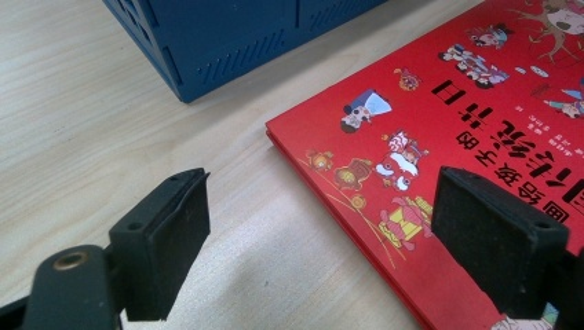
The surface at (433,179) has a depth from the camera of 13.5 centimetres.
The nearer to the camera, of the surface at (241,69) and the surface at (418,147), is the surface at (418,147).
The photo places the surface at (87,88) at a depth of 18.3 centimetres.
